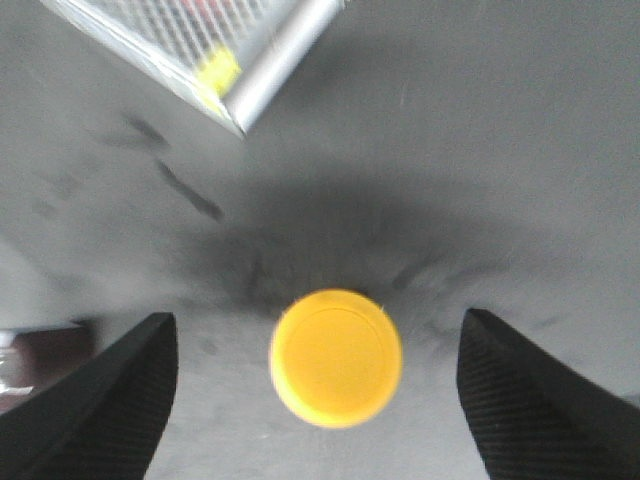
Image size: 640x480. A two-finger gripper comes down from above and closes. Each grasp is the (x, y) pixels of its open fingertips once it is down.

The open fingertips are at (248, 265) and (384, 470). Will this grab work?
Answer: Yes

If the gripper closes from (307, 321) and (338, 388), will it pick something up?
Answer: No

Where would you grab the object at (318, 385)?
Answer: [[249, 347], [424, 348]]

